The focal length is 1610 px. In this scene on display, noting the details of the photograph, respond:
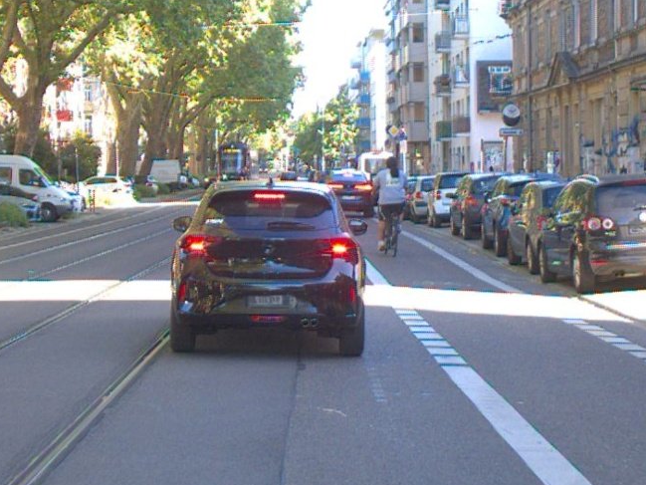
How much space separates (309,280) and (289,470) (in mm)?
4828

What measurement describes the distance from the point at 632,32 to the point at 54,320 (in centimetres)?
3374

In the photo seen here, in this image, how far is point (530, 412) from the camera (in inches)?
422

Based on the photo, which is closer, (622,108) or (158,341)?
(158,341)

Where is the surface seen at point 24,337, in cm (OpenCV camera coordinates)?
(-286, 86, 1542)

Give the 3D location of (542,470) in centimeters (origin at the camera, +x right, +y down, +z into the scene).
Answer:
(116, 115, 856)

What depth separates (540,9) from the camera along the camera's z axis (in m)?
65.7

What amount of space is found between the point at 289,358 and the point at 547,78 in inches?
2038

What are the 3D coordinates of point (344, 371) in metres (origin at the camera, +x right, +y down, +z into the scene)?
(0.17, 0.97, 12.74)

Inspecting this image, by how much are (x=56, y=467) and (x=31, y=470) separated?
220mm

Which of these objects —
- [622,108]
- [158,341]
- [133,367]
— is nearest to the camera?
[133,367]

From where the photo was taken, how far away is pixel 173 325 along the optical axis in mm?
16501

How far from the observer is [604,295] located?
861 inches

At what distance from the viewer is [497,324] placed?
17147mm

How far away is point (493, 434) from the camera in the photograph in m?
9.73

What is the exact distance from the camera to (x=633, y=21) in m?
48.2

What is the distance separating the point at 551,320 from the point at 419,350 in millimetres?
3803

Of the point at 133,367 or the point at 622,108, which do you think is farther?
the point at 622,108

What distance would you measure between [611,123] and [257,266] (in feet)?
132

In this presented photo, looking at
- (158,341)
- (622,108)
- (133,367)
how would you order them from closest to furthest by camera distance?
1. (133,367)
2. (158,341)
3. (622,108)

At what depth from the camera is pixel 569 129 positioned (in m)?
59.2

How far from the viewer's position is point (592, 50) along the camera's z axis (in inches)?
2138
